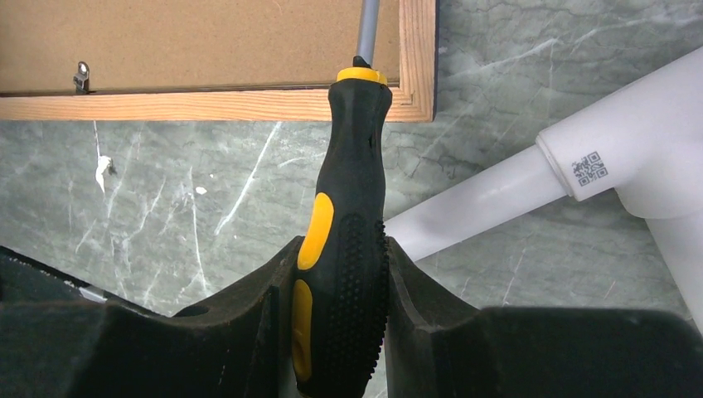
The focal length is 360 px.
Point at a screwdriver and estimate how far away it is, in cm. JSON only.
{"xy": [340, 285], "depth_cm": 10.5}
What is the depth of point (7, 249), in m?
0.334
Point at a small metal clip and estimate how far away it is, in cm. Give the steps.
Position in the image: (81, 78)
Opposite edges: (81, 61), (81, 94)
Apparent size = 94 - 61 = 33 px
Physical size ≈ 1.9 cm
Distance from the camera = focal length * physical size / apparent size = 360 * 1.9 / 33 = 20.7 cm
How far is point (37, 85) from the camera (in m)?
0.230
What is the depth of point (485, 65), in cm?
16.1
